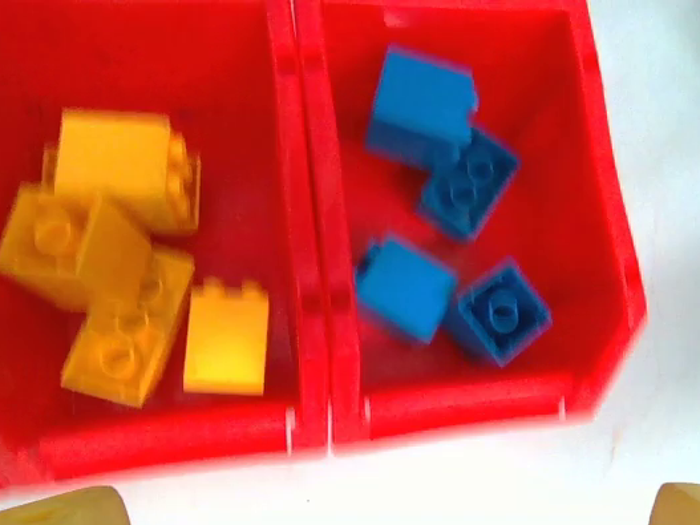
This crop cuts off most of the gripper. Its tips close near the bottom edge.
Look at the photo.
(1) I need to center on the red tray @ (559,218). Shift left or right?
Solution: right
(2) Check the distance from my fingertips to the blue lego @ (460,196). Give it in cm. Digits only.
Solution: 18.8
(3) Need the left-right offset of the blue brick @ (498,315) wrt the fingertips. Give it in cm. Digits only. Positive means right.
Solution: 4.9
(4) After going 30 cm forward, am I still short of the red tray @ (559,218)? True or false?
Solution: false
